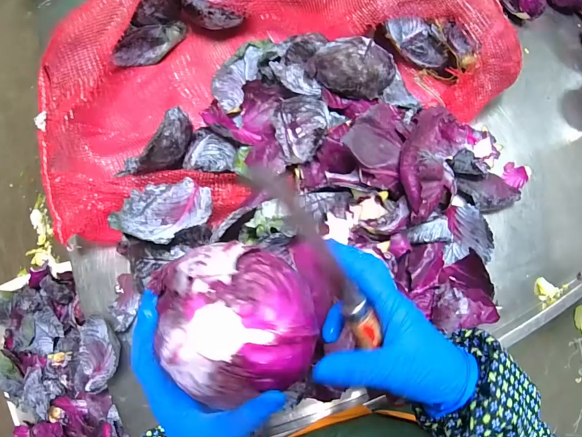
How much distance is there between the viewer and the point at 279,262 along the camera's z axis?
23.5 centimetres

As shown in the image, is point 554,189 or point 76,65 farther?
point 554,189

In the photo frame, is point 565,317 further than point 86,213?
Yes

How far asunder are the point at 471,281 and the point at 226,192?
366 mm

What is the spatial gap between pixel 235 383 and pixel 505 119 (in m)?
0.634

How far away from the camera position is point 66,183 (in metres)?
0.419

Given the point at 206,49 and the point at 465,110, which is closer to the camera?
the point at 465,110

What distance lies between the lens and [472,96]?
495 mm

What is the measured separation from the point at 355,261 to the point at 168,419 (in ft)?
0.569

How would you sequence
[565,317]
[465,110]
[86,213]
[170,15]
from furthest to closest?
[565,317]
[170,15]
[465,110]
[86,213]

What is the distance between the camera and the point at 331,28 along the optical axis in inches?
20.11

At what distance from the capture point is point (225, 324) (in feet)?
0.645

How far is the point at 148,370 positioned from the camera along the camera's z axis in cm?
21.2

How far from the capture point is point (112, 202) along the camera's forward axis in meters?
0.448

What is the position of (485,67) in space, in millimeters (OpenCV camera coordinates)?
(310, -243, 471)

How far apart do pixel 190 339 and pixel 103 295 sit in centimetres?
38.6

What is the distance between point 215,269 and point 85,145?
0.460 metres

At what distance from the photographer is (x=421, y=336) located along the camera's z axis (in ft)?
0.741

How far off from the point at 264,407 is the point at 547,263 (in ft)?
1.867

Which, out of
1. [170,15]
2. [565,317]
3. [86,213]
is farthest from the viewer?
[565,317]

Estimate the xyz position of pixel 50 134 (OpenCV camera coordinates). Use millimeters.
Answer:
(-349, -137, 438)

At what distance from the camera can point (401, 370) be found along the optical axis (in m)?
0.204

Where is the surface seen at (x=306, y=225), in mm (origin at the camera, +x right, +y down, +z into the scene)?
(18, 8, 423)
